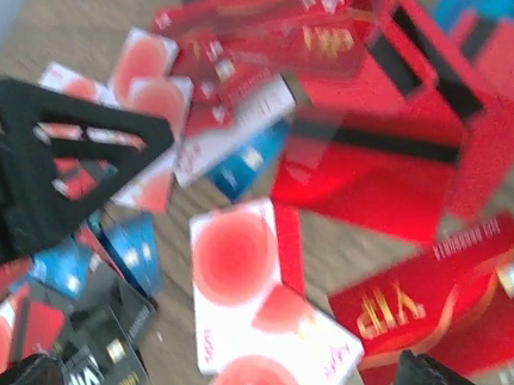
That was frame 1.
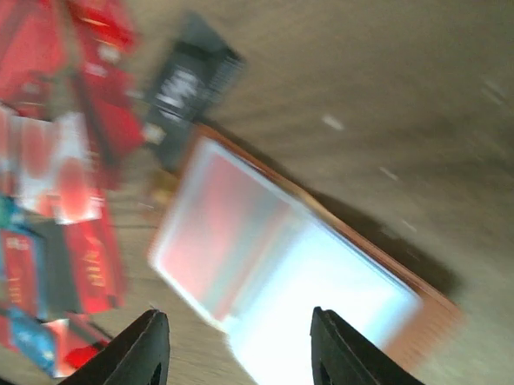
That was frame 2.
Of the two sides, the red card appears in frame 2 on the left.
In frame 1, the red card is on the right.
